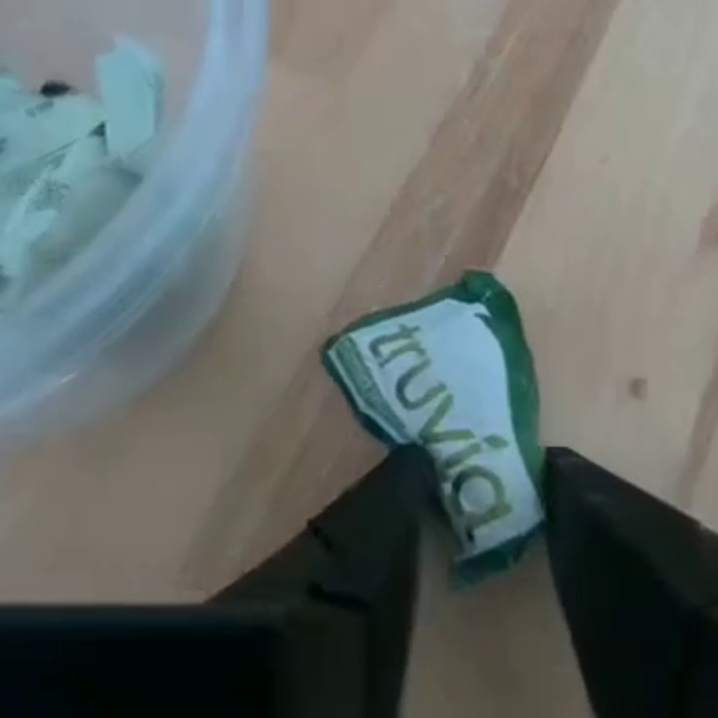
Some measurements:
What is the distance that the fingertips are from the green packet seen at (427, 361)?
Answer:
It's 2.9 cm.
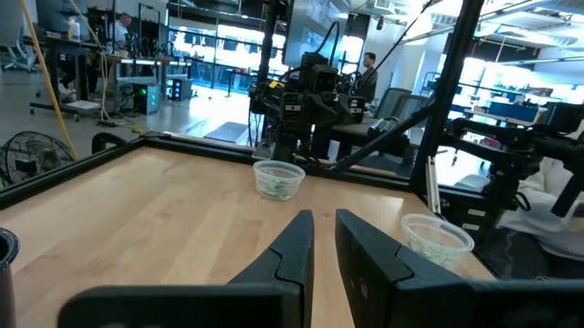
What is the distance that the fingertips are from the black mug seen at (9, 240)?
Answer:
It's 25.7 cm.
